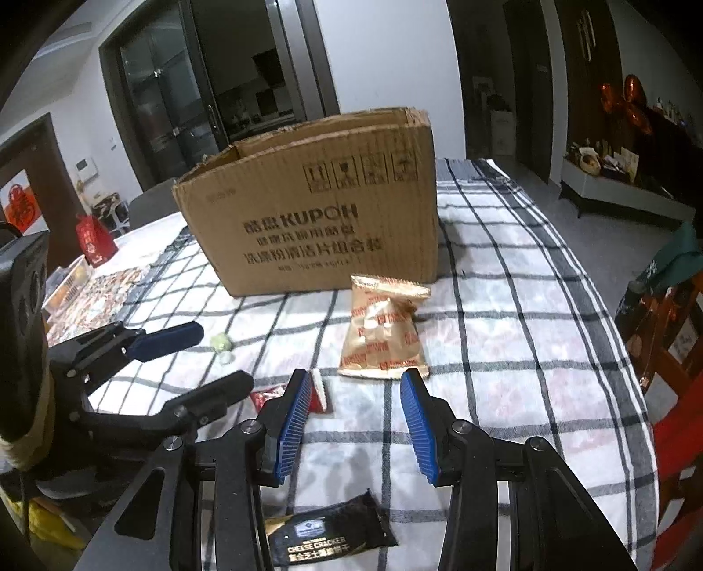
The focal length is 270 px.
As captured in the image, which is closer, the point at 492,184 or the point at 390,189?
the point at 390,189

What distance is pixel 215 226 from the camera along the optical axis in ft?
0.721

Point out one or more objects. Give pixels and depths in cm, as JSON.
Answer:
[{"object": "tablecloth", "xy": [505, 334], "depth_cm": 19.5}]

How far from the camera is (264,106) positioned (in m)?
2.822

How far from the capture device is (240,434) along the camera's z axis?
71 millimetres

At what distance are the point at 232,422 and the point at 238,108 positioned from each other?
4.097 metres

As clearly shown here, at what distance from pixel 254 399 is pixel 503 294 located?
22.9 cm

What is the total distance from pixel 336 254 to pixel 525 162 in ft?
10.529

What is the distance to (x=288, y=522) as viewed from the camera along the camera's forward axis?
119 millimetres

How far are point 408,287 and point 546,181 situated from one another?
2.750m

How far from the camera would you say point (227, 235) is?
0.744ft

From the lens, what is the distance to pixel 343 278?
10.06 inches

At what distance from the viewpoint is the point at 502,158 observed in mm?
2486

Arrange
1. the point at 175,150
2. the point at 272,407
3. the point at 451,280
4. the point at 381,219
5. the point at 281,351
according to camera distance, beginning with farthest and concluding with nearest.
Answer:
the point at 175,150 → the point at 451,280 → the point at 281,351 → the point at 381,219 → the point at 272,407

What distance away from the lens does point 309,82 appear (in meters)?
1.055

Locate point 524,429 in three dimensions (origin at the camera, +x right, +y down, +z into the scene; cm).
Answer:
(11.2, 8.4, 13.9)

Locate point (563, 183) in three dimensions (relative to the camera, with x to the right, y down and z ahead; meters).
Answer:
(1.754, -1.006, 1.625)

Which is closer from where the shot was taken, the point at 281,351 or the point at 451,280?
the point at 281,351
